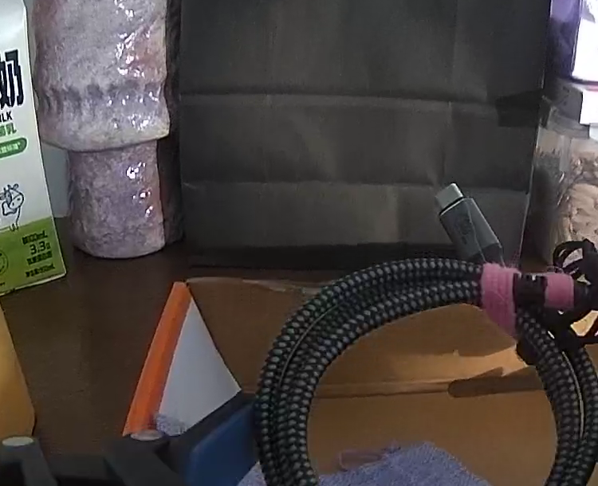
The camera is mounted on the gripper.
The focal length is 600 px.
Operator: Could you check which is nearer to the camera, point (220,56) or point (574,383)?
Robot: point (574,383)
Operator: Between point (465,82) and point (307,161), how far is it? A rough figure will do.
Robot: 5 inches
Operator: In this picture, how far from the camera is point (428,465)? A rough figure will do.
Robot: 9 inches
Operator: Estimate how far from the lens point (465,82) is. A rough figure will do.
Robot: 15 inches
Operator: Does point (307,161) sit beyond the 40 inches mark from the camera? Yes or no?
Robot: no
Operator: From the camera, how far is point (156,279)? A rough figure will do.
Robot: 17 inches
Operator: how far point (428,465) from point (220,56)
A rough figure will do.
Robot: 12 inches
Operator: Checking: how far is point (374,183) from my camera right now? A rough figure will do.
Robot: 17 inches
